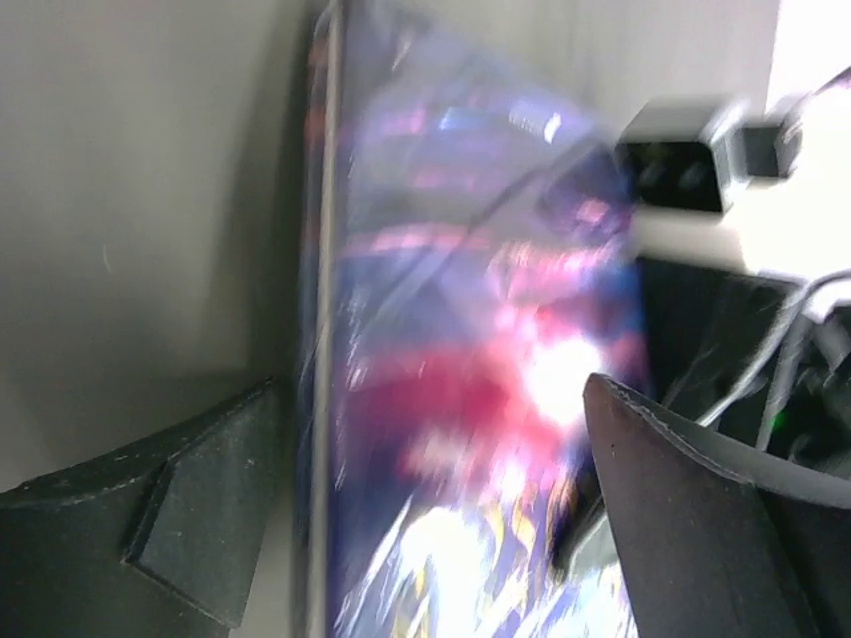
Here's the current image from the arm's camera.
<question>What's the z-distance of the blurred book near (466, 346) from the camera?
a. 28.4 cm
b. 14.6 cm
c. 55.2 cm</question>
<answer>b</answer>
